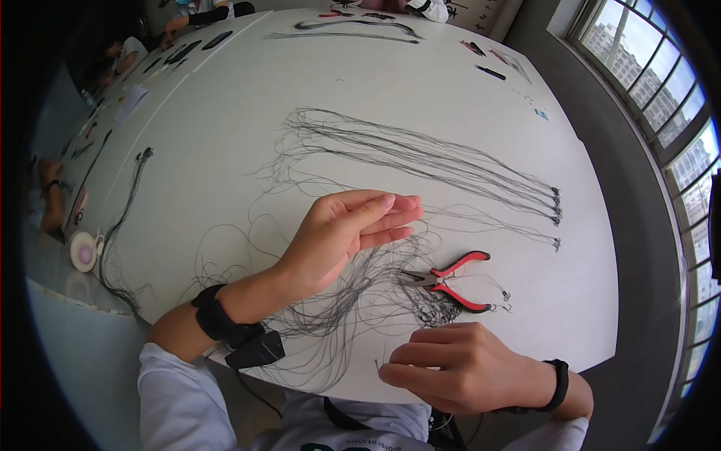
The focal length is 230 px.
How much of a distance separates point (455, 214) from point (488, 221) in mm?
54

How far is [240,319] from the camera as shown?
16.9 centimetres

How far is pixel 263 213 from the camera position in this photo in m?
0.274

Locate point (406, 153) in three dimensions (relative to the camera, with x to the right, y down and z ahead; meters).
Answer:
(0.045, -0.110, 0.329)

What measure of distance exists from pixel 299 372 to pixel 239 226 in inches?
7.73

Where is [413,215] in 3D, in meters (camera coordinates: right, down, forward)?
(0.037, -0.012, 0.221)

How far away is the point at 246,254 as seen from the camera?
249 millimetres

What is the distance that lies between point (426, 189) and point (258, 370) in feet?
1.034

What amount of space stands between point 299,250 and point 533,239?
0.339 metres

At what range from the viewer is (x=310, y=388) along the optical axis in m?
0.207

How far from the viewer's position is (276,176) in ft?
0.955

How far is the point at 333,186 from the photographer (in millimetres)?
293

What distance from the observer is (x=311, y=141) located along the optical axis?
0.318 metres

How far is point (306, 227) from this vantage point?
0.589ft

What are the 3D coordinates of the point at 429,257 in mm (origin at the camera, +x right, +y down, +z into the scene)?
(65, 37, 276)

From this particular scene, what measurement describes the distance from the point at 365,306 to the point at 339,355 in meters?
0.066

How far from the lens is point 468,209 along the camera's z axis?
12.12 inches

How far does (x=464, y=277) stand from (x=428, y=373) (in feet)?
0.564
